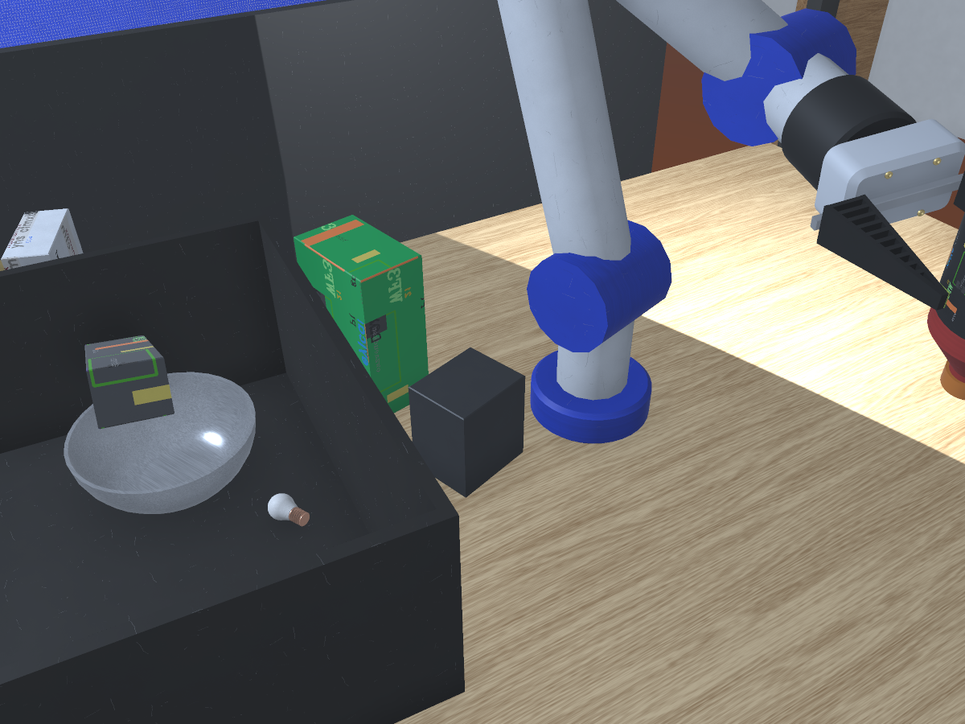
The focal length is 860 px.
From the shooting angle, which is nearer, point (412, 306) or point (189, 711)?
point (189, 711)

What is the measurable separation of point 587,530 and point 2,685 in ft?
1.383

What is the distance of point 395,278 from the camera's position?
0.721 metres

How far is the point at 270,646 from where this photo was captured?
457 millimetres

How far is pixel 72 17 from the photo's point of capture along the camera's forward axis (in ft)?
10.249

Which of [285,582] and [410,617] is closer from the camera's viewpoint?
[285,582]

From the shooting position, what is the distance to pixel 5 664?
58.6cm

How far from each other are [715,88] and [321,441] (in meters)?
0.443

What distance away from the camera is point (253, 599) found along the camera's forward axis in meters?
0.432

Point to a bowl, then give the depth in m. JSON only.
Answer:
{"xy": [166, 448], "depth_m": 0.751}

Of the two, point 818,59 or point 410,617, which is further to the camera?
point 818,59

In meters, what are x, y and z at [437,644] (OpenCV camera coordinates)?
(-0.028, 0.174, 0.526)

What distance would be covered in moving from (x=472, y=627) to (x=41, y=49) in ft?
2.734

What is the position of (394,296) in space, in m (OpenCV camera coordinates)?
(-0.075, -0.056, 0.730)

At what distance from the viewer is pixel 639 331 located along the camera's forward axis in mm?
904

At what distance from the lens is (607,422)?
2.444ft

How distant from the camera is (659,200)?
1147 millimetres

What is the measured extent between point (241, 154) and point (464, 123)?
349mm
